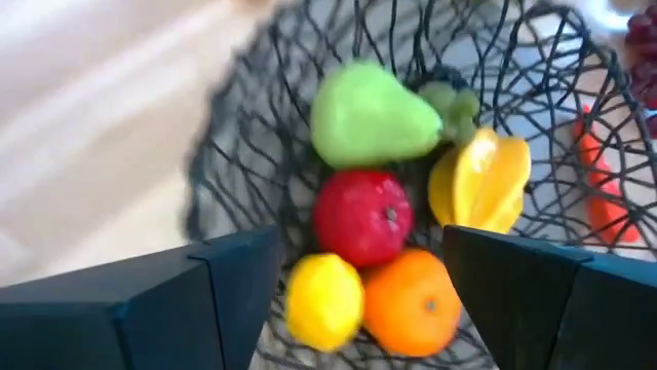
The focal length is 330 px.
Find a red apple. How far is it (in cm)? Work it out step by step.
Pixel: (363, 211)
Edges: (314, 218), (412, 218)
Size in the image = 412 - 314 = 98 px
Real size: about 6.8 cm
Depth = focal length * real size / size in the image = 330 * 6.8 / 98 = 22.9 cm
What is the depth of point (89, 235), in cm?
23.4
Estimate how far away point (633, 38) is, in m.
0.39
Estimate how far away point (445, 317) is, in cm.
22.9
